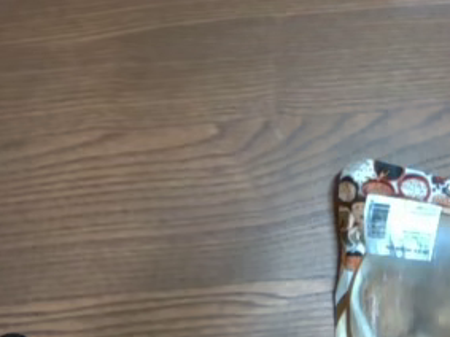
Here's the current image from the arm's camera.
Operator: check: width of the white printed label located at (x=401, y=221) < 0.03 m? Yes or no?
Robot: No.
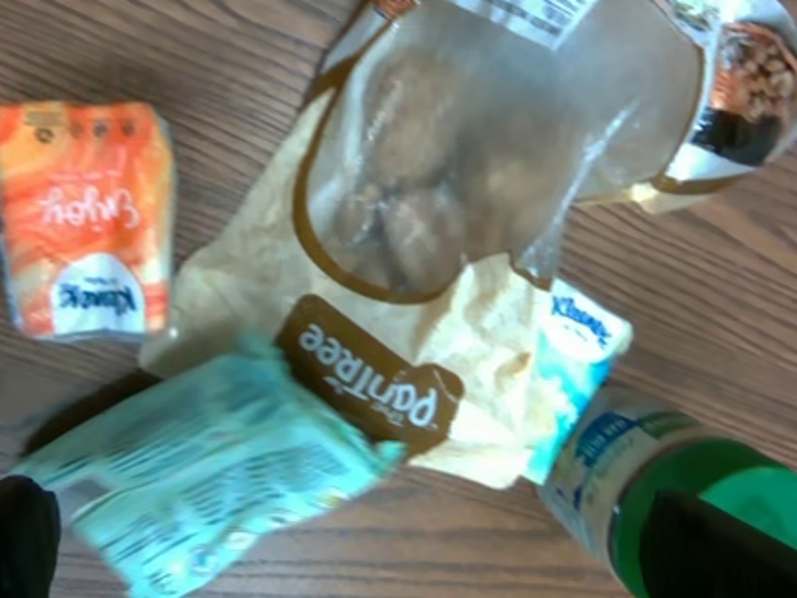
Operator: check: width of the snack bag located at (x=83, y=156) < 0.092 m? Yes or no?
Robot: Yes.
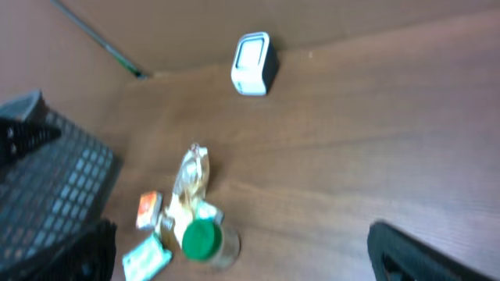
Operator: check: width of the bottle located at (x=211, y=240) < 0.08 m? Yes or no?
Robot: Yes.
